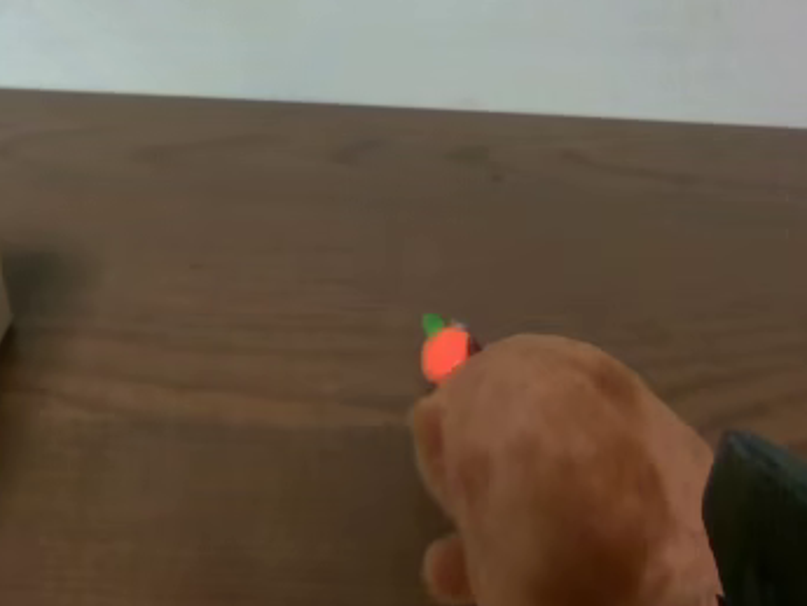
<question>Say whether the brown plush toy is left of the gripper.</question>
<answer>no</answer>
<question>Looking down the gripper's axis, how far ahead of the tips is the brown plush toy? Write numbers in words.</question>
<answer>nine centimetres</answer>
